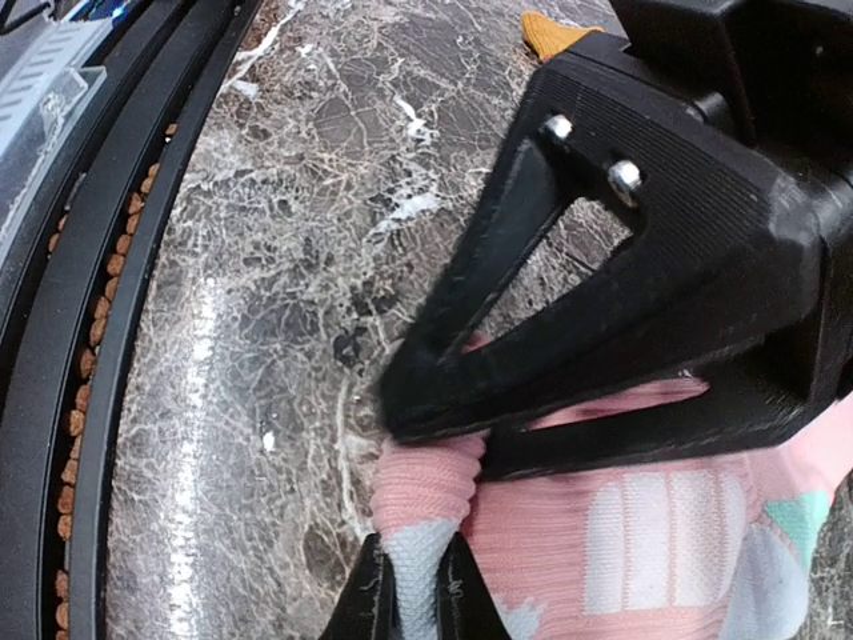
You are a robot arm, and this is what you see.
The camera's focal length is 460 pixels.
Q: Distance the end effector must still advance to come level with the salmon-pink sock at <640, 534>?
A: 0.4 in
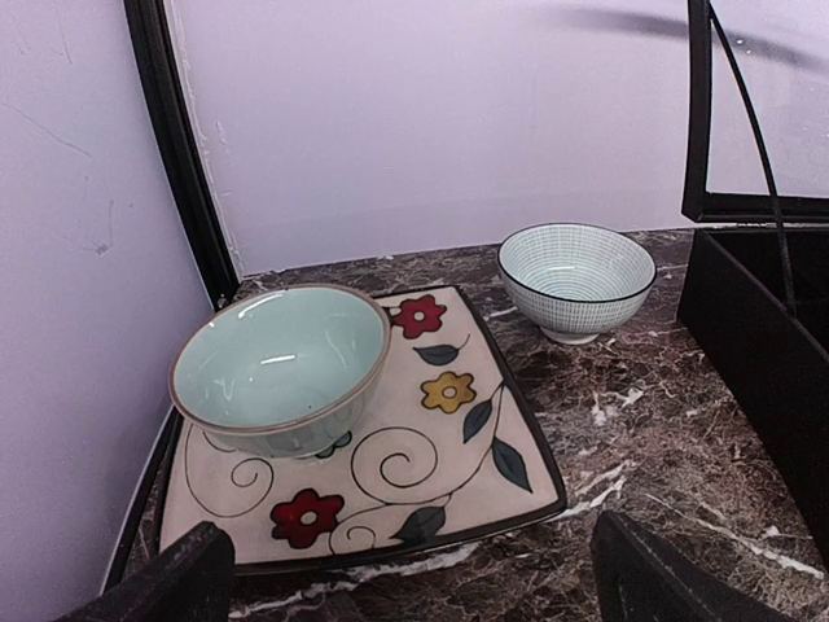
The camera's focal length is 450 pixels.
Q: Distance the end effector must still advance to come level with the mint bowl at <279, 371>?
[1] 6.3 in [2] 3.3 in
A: [1] 6.3 in
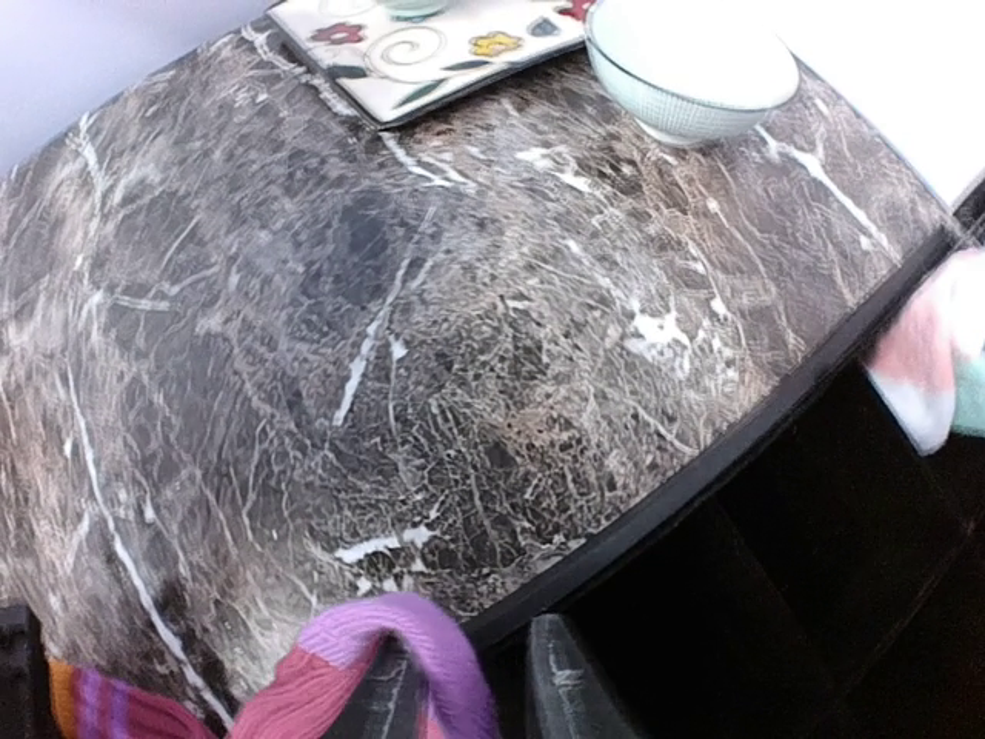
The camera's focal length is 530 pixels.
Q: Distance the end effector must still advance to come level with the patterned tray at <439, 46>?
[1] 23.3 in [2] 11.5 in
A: [2] 11.5 in
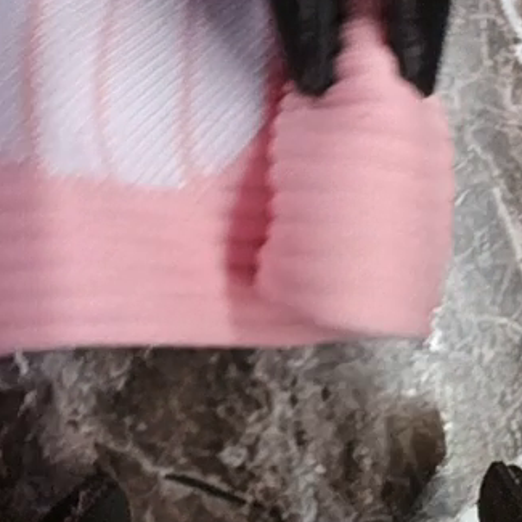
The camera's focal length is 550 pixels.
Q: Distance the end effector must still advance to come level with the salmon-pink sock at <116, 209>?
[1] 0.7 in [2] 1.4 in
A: [1] 0.7 in
